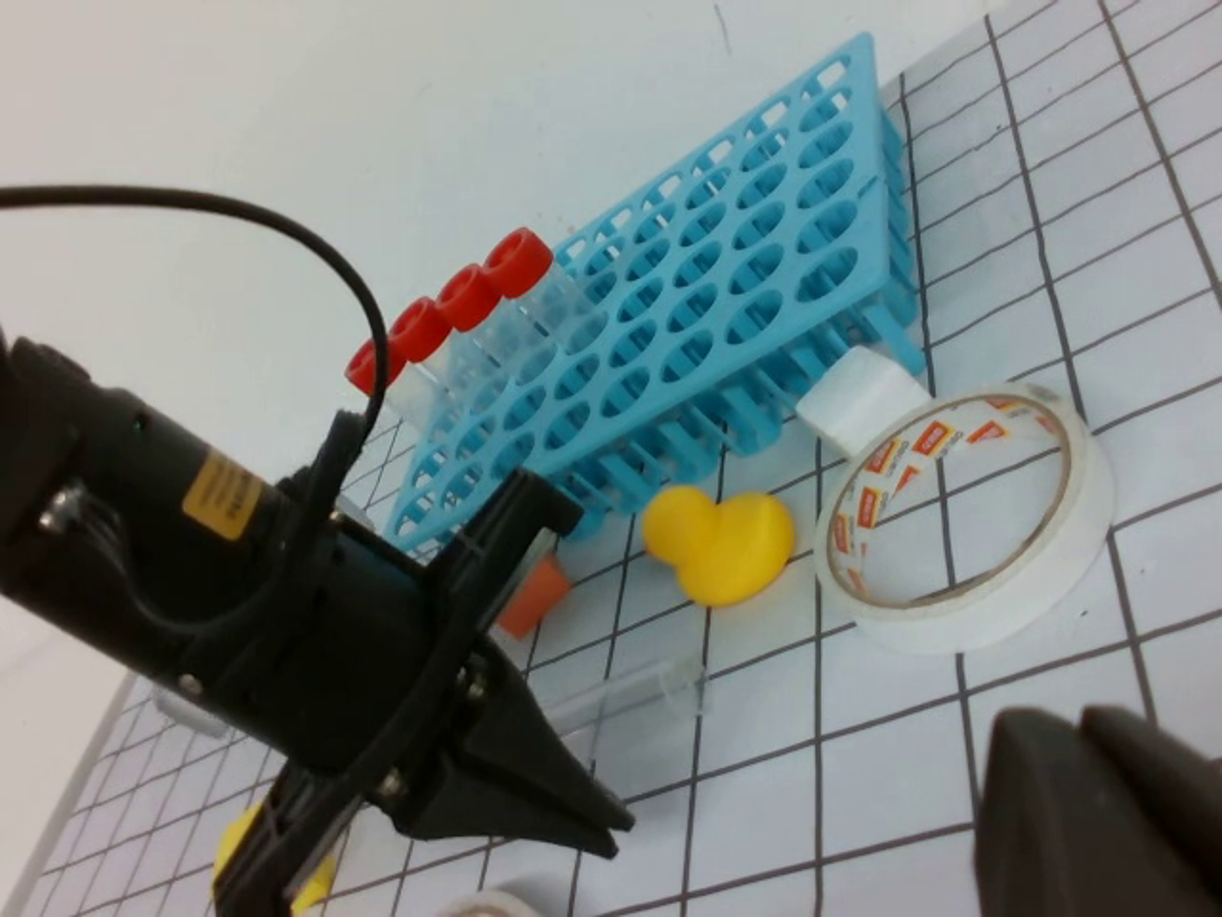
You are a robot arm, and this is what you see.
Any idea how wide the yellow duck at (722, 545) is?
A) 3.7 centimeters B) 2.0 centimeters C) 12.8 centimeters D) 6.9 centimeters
A) 3.7 centimeters

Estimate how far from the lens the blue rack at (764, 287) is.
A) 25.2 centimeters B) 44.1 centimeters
B) 44.1 centimeters

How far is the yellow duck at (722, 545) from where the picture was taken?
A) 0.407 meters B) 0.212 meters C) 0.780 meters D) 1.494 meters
A) 0.407 meters

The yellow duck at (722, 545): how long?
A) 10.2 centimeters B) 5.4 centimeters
B) 5.4 centimeters

